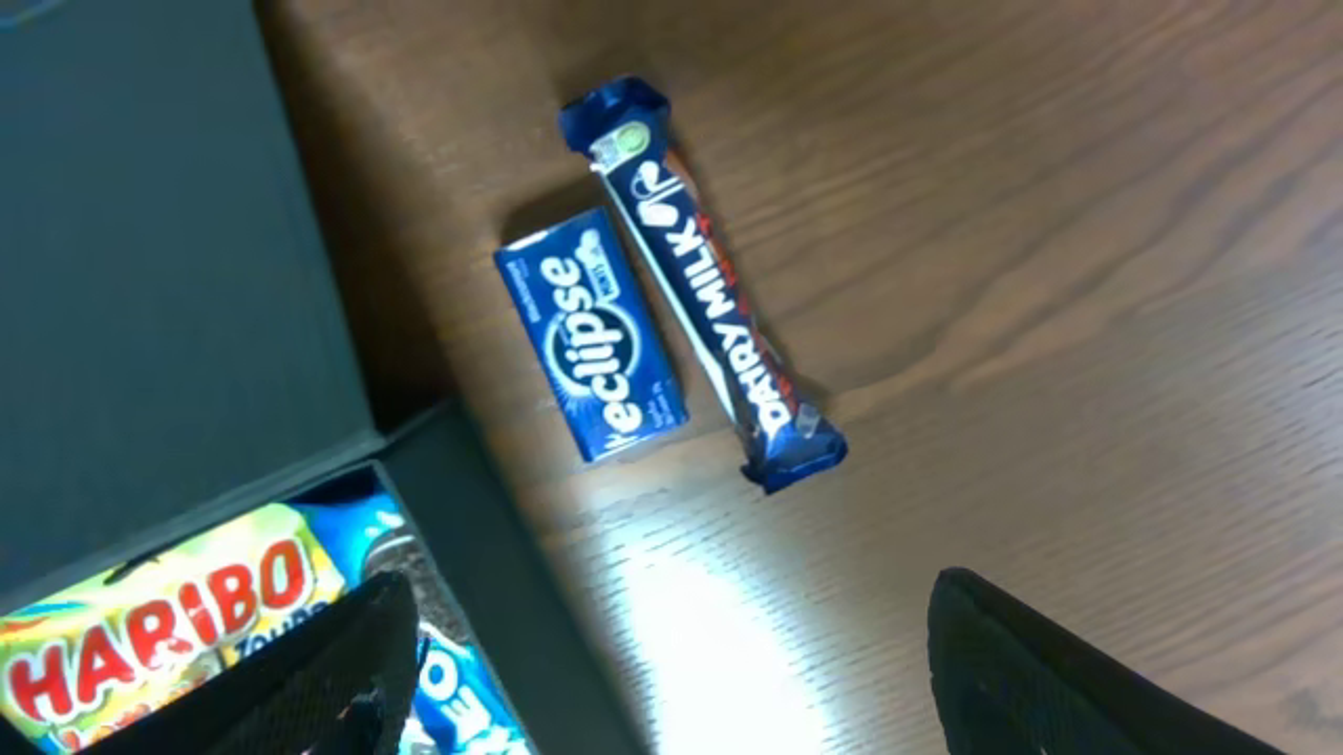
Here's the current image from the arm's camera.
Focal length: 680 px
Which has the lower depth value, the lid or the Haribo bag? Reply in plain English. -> Looks like the lid.
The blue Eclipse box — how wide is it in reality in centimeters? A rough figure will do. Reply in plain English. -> roughly 4 centimetres
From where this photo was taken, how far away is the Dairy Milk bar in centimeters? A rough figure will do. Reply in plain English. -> That's 22 centimetres.
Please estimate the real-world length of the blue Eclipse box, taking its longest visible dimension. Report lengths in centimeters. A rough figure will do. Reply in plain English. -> Around 8 centimetres long.
